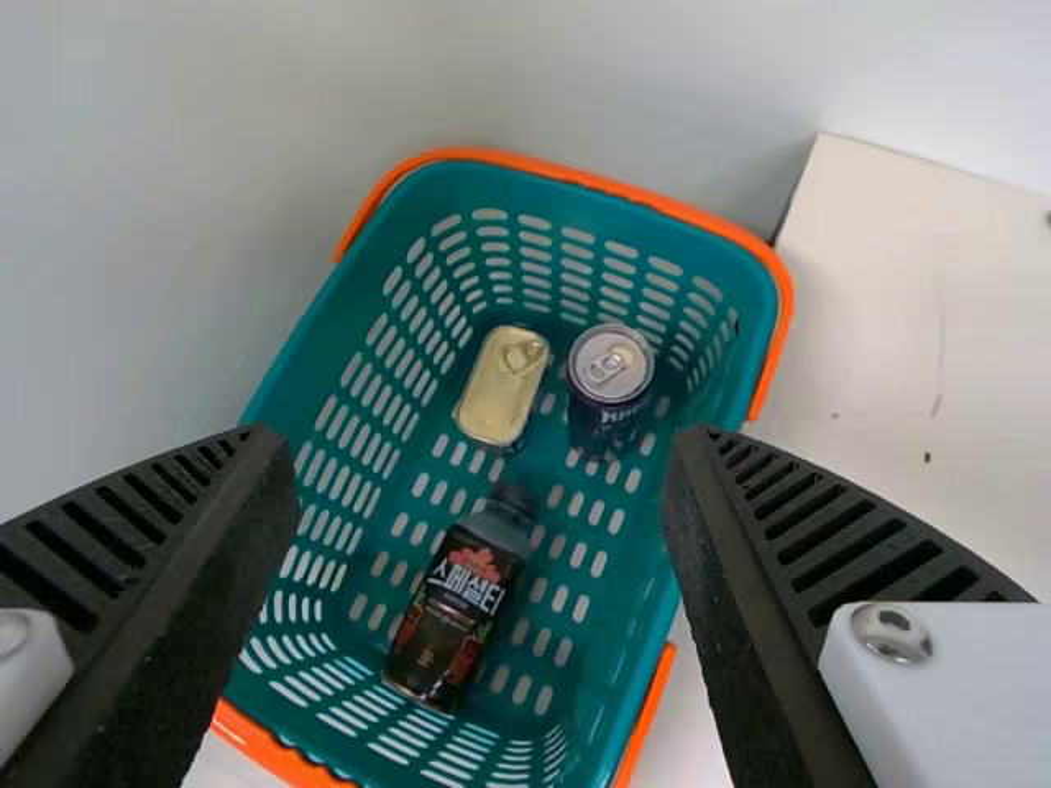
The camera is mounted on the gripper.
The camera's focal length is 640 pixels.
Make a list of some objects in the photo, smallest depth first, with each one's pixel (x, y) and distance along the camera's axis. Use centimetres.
dark blue can: [610, 366], 41.4 cm
dark plastic bottle: [449, 619], 44.1 cm
teal plastic basket: [363, 391], 45.9 cm
gold rectangular tin can: [493, 409], 51.6 cm

